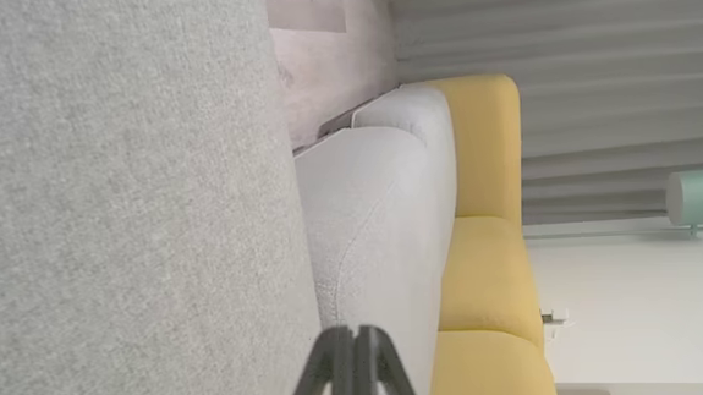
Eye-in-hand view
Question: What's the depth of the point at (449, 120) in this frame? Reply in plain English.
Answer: The estimated depth of the point at (449, 120) from the camera is 2.57 metres.

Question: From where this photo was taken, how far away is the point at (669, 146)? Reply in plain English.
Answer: The distance between the lens and the point at (669, 146) is 3.52 metres.

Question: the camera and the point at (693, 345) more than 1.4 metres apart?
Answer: Yes.

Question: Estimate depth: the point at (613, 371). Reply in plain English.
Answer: From where the picture was taken, the point at (613, 371) is about 1.98 metres away.

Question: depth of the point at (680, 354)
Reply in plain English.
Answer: The point at (680, 354) is at a depth of 2.05 metres.

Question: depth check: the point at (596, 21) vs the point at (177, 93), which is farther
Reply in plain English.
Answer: In this photo, of the point at (596, 21) and the point at (177, 93), the more distant one is the point at (596, 21).

